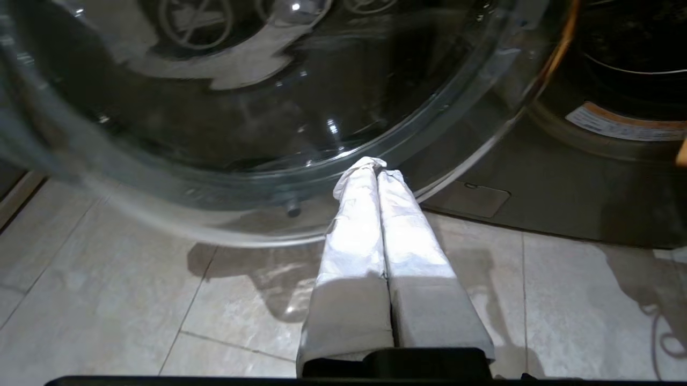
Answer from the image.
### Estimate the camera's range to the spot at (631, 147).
0.578 m

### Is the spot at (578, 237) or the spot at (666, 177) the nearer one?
The spot at (666, 177)

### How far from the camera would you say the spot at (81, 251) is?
0.779 m

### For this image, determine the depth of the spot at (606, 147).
0.581 m

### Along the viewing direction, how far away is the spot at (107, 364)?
0.662 m

